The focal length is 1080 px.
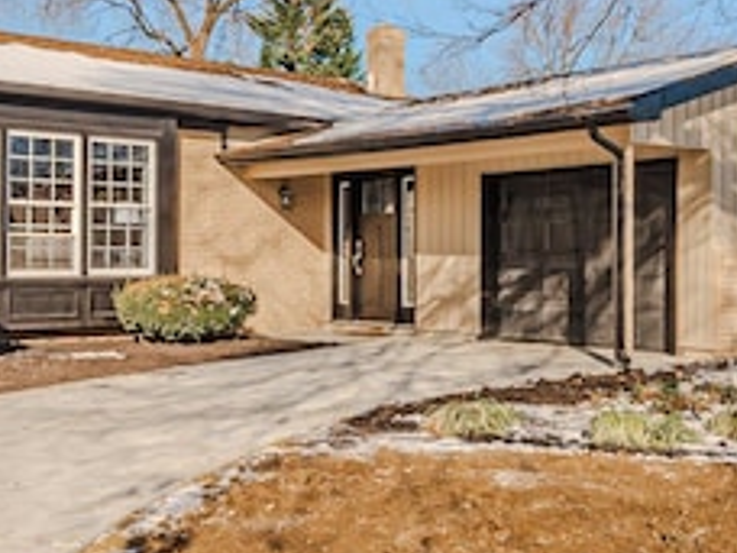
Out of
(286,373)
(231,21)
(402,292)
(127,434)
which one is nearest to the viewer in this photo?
(127,434)

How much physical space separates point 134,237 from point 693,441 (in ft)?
29.0

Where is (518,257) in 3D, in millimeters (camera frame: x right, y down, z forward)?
(1867, -237, 13600)

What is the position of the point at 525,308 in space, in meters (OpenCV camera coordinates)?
(1.93, 0.41, 13.47)

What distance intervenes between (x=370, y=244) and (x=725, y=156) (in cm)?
536

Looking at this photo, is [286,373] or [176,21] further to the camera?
[176,21]

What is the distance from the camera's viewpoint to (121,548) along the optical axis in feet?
14.9

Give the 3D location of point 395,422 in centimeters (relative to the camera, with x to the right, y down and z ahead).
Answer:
(19, 102, 757)

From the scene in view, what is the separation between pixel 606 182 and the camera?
41.8 feet

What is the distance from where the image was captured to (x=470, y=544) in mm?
4406

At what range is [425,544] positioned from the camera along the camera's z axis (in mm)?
4400

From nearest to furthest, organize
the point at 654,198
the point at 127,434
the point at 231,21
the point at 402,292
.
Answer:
the point at 127,434
the point at 654,198
the point at 402,292
the point at 231,21

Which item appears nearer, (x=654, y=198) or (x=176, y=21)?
(x=654, y=198)

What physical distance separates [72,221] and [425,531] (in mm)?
9759

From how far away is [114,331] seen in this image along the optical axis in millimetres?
13577

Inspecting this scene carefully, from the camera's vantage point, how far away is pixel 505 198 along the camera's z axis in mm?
13778

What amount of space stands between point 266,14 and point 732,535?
3120cm

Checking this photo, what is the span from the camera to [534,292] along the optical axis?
13380mm

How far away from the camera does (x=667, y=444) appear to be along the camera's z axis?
21.8ft

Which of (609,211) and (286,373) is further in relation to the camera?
(609,211)

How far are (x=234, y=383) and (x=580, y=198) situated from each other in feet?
17.7

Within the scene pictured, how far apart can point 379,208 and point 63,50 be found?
18.7 feet

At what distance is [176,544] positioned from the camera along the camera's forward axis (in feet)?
14.9
